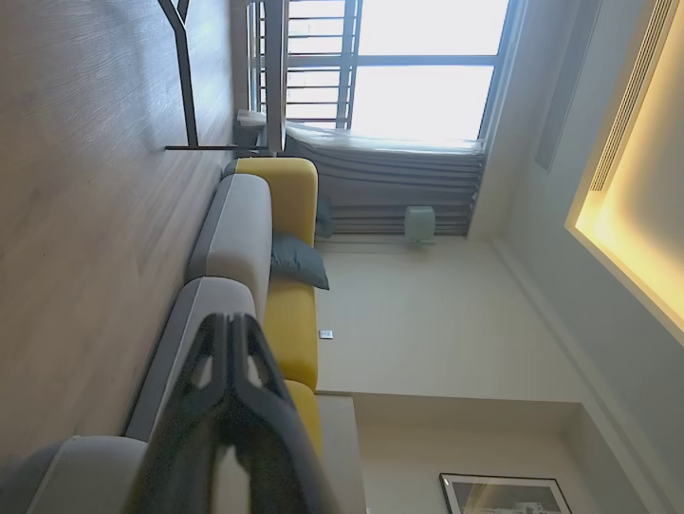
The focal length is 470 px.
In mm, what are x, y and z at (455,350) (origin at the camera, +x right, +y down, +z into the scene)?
(707, 600, 3189)

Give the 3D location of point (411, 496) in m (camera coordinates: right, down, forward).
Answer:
(0.362, 1.292, 2.592)

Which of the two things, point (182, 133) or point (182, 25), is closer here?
point (182, 25)

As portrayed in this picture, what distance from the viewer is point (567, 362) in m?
3.233

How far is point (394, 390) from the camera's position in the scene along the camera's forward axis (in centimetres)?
278.3

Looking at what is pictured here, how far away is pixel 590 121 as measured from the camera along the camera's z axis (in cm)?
336.6

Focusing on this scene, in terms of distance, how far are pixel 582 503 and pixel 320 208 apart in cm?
254.9

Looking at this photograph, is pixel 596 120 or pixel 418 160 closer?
pixel 596 120

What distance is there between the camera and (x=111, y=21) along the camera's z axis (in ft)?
3.801

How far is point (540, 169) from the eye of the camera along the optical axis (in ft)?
12.834

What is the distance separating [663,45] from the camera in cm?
283.9

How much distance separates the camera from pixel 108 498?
63.2 centimetres

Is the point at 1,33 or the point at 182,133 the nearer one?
the point at 1,33

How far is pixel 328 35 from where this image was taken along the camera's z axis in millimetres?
3729

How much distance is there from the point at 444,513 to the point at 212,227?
192.1 centimetres

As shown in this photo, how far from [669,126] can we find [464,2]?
1743mm

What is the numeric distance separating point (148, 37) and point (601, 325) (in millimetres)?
2954

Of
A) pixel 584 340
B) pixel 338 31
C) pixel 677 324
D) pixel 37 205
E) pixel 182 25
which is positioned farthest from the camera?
pixel 338 31

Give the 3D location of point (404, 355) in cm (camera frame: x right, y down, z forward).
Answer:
(37.4, 62.2, 305.8)

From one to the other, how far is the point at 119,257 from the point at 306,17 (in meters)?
3.059

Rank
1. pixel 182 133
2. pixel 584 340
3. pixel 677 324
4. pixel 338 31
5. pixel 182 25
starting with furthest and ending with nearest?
pixel 338 31
pixel 584 340
pixel 677 324
pixel 182 133
pixel 182 25

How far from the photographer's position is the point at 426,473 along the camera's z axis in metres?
2.718

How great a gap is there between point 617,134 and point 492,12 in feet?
4.585
